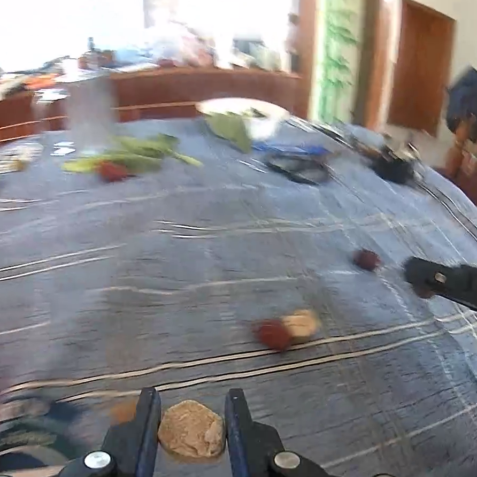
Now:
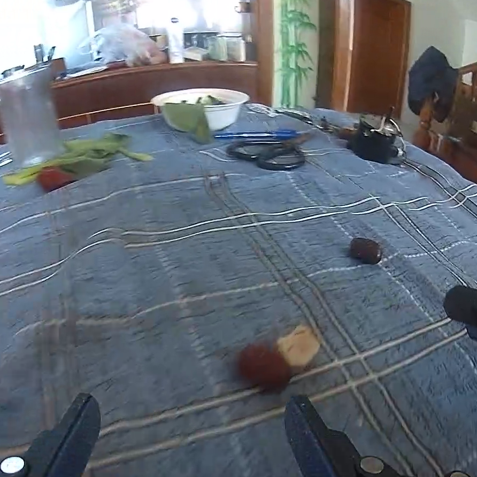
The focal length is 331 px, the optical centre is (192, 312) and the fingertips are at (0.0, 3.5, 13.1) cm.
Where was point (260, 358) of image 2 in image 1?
[269, 330]
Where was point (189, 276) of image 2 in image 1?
[223, 265]
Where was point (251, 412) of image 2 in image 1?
[260, 366]
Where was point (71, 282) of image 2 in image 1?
[128, 260]
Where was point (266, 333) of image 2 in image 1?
[278, 312]
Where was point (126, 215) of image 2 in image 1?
[175, 211]
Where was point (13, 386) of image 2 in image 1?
[83, 333]
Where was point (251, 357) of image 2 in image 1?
[263, 328]
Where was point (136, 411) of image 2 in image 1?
[177, 358]
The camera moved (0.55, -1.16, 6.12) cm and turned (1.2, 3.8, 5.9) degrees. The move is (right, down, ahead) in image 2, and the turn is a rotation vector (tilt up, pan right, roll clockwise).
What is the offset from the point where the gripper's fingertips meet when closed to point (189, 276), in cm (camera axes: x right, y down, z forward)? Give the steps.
Same point in image 1: (223, 265)
Lens distortion: small
With the camera's turn undone = (223, 265) rotated by (-1.2, -3.8, -5.9) degrees = (196, 270)
Shift in x = 196 - 189 = 7 px, too small to triangulate
Estimated depth: about 21.4 cm
Right of the camera = (x - centre x) * depth / focal length = (189 - 192) * 21.4 / 331 = -0.2 cm
Down from the camera = (y - centre y) * depth / focal length = (276 - 312) * 21.4 / 331 = -2.3 cm
Offset = (right, down, depth) - fingertips = (-0.2, -2.3, 21.4) - (0.0, 3.5, 13.1) = (-0.2, -5.8, 8.3) cm
Between the fingers? no
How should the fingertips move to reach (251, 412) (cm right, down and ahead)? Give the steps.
Same point in image 1: (260, 366)
Lens distortion: small
With the camera's turn undone = (260, 366) rotated by (-1.2, -3.8, -5.9) degrees = (243, 366)
Shift in y = 366 - 412 = -46 px
Pixels from centre = 366 - 312 = 54 px
Depth = (focal length * move down - pixels from centre * move ahead) / shift = (331 * (-1.16) - 54 * 6.12) / (-46) = (-383.96 - 330.48) / (-46) = -714.44 / (-46) = 15.5 cm
Right of the camera: about 2.9 cm
Down from the camera: about 4.9 cm
Offset = (right, down, depth) - fingertips = (2.9, 4.9, 15.5) - (0.0, 3.5, 13.1) = (2.9, 1.4, 2.4) cm
Between the fingers? no
